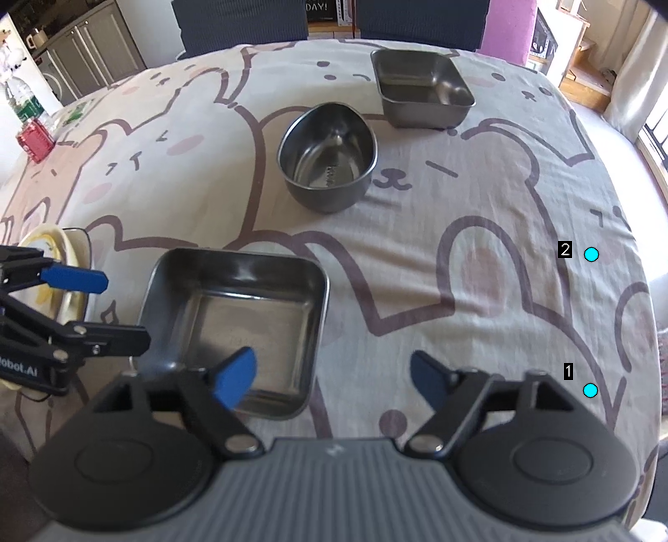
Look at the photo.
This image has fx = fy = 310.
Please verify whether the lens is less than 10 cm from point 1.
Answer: No
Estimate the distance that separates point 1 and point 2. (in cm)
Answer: 13.9 cm
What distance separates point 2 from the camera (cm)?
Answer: 23.8 cm
